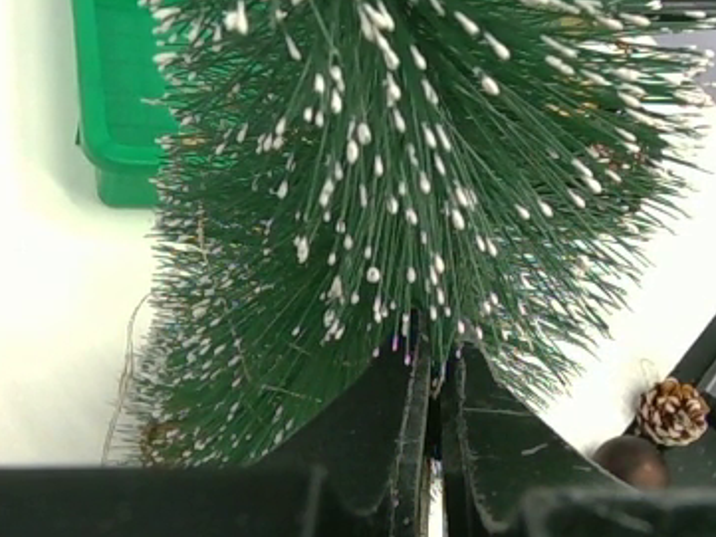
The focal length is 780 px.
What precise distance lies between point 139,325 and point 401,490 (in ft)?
1.18

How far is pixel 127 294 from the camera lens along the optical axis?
419 mm

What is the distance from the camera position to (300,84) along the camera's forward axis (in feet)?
0.43

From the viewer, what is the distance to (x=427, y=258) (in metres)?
0.14

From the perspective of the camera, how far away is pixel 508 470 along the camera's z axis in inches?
2.98

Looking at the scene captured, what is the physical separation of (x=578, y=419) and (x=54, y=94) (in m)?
0.38

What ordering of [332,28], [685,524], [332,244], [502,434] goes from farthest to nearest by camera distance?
[332,244]
[332,28]
[502,434]
[685,524]

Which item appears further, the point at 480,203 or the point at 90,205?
the point at 90,205

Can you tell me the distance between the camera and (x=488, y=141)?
0.425 feet

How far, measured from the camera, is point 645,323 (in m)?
0.56

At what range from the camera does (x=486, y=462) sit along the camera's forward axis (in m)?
0.08

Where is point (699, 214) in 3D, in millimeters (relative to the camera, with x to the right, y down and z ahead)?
(303, -47, 662)

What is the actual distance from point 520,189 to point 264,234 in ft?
0.18

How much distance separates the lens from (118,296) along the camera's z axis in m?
0.42

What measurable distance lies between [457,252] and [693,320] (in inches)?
20.29

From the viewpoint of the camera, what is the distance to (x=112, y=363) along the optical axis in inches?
15.66

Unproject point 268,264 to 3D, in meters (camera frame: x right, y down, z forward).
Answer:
(-0.018, -0.001, 0.161)

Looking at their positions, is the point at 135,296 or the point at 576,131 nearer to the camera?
the point at 576,131

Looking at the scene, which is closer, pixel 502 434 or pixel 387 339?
pixel 502 434

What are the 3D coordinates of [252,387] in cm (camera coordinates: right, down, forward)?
(-2.2, 2.6, 17.1)

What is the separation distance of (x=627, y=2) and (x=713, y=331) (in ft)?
1.74

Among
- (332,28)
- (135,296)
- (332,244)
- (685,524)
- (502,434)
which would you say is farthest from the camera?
(135,296)

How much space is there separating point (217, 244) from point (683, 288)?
1.705 feet
